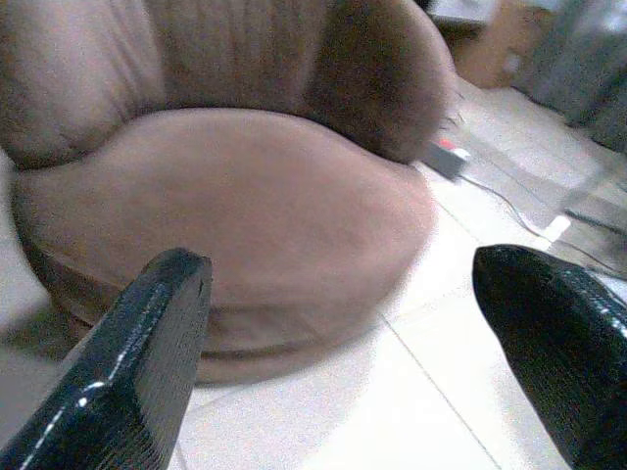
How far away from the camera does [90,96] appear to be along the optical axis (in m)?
0.608

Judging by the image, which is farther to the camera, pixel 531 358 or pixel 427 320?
pixel 427 320

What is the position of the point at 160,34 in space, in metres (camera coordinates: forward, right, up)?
(0.726, -0.283, 0.361)

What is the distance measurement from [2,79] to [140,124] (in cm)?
26.0

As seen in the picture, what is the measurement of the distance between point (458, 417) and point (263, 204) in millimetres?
640

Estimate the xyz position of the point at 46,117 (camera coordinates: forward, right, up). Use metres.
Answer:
(0.544, -0.370, 0.155)

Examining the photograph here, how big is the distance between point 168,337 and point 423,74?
849mm

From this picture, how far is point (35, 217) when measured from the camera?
0.523 m

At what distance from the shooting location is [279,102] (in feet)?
2.921

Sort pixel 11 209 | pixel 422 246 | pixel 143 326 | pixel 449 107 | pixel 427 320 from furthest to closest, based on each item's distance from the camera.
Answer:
pixel 427 320 → pixel 449 107 → pixel 422 246 → pixel 11 209 → pixel 143 326

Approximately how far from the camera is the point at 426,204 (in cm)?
79.3

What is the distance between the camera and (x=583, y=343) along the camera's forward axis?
65 millimetres

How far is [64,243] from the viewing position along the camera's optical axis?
0.499 m

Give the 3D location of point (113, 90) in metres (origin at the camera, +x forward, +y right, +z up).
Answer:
(0.667, -0.340, 0.237)

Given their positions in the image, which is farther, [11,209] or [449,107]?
[449,107]

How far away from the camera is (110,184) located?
0.572m

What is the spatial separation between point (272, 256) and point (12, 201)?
1.230 feet

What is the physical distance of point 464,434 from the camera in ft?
2.704

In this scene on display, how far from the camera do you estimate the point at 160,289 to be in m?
0.073

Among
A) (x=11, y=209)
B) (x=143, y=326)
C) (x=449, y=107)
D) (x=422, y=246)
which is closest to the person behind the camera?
(x=143, y=326)

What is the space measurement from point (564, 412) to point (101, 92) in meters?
0.732

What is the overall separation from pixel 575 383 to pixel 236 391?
2.564 feet

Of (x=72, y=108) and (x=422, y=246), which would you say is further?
(x=422, y=246)
